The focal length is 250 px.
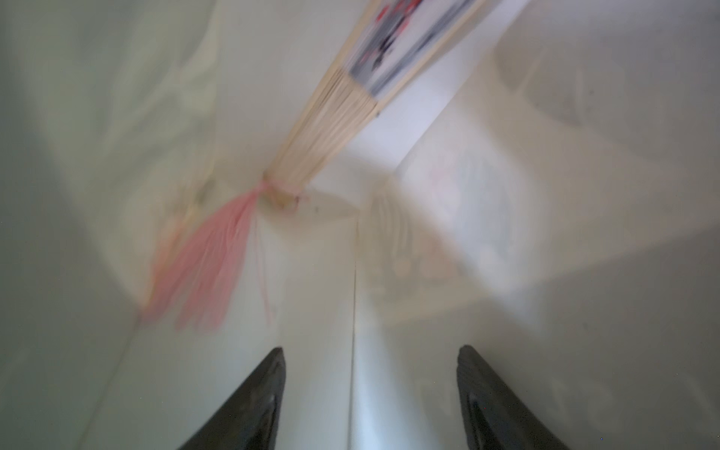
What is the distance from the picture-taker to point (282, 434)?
17.1cm

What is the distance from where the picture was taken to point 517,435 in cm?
5.8

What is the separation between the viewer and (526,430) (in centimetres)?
5.9

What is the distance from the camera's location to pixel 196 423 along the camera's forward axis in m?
0.165

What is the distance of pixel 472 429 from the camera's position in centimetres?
7.8

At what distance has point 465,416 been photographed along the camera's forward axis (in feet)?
0.272

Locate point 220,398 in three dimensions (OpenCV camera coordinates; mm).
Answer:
(-98, 113, 174)

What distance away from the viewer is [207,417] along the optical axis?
16.7cm

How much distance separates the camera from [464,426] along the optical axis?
0.082 meters

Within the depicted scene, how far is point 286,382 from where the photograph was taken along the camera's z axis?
0.186 meters
